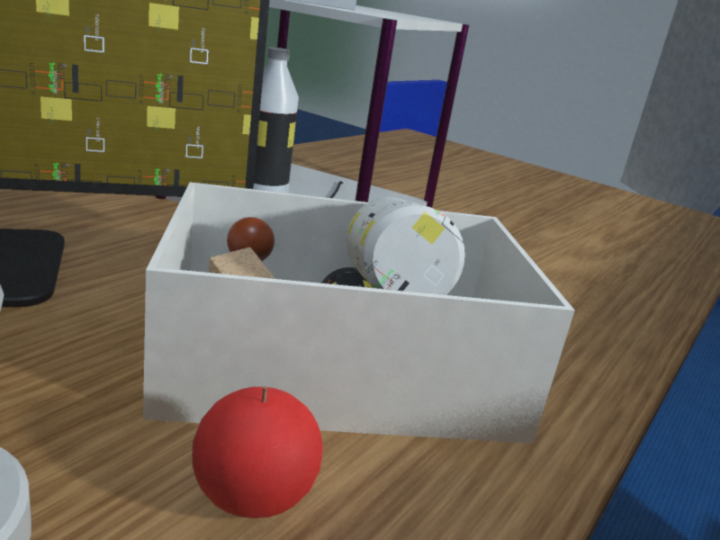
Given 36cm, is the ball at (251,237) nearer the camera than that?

No.

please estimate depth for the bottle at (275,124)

~91.5cm.

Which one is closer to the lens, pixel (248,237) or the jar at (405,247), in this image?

The jar at (405,247).

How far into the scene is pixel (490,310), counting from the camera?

~46.2cm.

